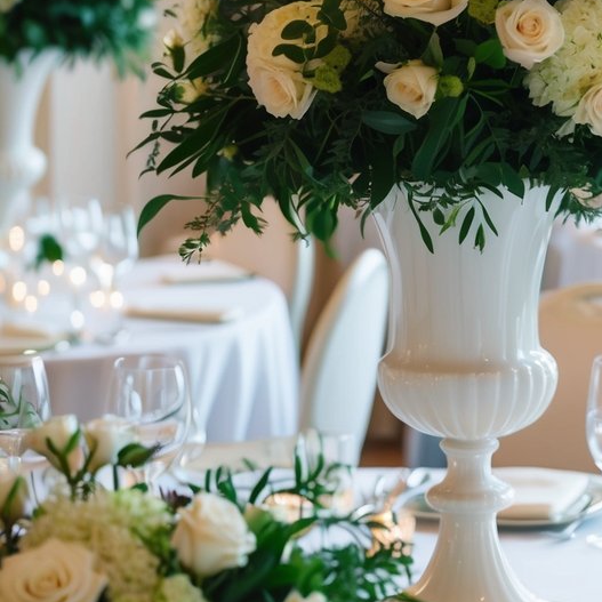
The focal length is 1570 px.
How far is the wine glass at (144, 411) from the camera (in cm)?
178.3
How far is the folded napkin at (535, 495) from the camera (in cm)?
210.5
